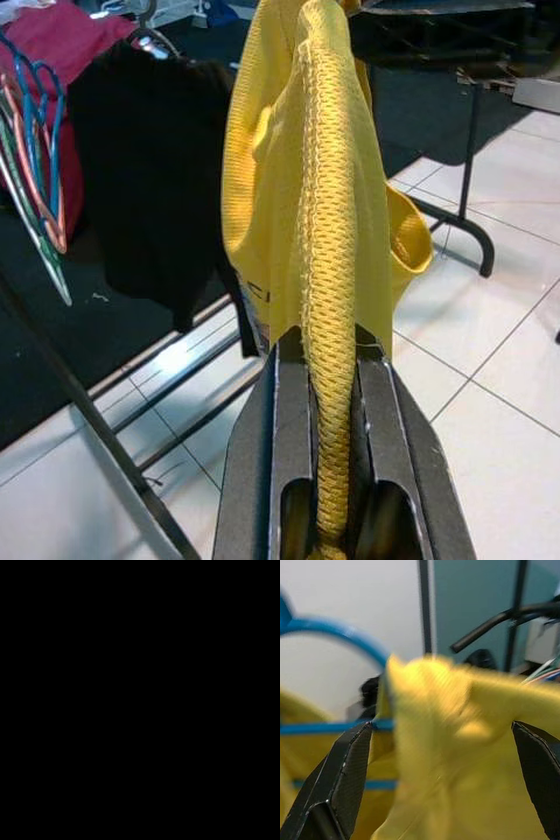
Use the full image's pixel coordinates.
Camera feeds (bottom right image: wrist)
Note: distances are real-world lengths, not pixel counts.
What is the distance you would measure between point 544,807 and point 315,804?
0.076 m

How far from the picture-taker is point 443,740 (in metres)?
0.106

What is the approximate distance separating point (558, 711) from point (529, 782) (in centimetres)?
3.3

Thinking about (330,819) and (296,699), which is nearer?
(330,819)

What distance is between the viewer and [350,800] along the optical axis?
0.080 metres

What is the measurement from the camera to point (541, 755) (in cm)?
8.6

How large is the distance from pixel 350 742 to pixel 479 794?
0.233 ft

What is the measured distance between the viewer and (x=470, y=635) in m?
0.403

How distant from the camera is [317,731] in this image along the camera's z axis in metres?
0.141

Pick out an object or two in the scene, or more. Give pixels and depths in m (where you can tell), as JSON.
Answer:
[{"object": "shirt", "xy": [470, 735], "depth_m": 0.109}, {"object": "hanger", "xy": [311, 626]}]

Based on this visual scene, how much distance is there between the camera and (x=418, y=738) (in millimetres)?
102

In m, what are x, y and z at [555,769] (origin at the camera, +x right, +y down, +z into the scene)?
(0.045, 0.023, 0.078)

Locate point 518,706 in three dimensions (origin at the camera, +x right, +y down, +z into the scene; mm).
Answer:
(45, 3, 105)

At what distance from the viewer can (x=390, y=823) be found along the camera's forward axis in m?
0.122

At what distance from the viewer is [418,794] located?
0.370 ft

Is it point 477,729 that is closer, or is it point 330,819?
point 330,819

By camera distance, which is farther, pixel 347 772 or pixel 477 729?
pixel 477 729
